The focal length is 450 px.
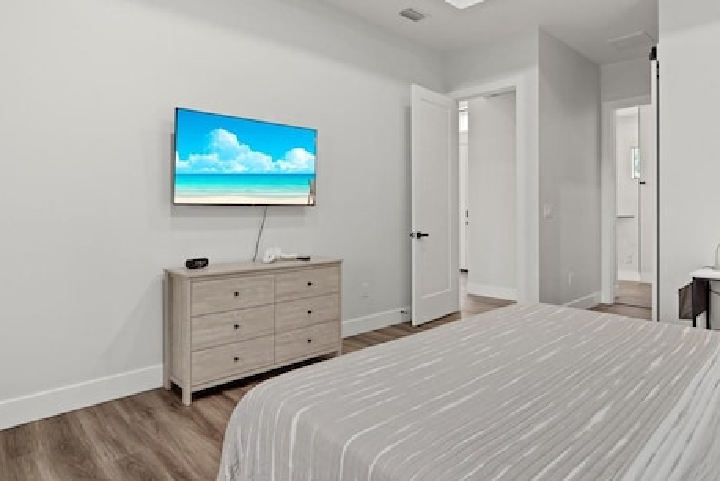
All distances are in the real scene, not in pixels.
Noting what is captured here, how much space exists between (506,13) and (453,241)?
2.26 meters

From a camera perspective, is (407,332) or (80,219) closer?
(80,219)

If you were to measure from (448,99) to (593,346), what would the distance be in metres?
3.49

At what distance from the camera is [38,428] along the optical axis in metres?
2.49

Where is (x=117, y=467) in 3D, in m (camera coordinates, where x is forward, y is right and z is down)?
(2.09, -1.03, 0.97)

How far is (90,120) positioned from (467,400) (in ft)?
8.55

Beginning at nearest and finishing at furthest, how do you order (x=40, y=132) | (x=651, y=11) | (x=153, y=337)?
(x=40, y=132) → (x=153, y=337) → (x=651, y=11)

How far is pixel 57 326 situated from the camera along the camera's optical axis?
8.62 feet

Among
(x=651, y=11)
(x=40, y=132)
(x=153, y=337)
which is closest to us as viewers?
(x=40, y=132)

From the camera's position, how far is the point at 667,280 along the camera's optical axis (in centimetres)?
325

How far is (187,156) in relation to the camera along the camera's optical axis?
2.88 meters

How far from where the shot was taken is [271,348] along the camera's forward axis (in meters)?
3.02

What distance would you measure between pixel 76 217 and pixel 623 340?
280cm

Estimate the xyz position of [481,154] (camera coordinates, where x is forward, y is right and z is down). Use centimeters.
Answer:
(579, 165, -115)

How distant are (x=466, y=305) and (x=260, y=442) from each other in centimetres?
427

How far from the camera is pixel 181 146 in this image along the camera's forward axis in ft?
9.35

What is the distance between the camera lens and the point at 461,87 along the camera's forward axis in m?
4.61

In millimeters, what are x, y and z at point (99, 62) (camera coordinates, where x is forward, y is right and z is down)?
(2657, -1502, -1046)

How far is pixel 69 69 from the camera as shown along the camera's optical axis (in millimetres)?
2567

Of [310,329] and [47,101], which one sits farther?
[310,329]

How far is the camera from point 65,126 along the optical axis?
8.45 ft

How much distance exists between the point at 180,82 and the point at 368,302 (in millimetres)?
2337
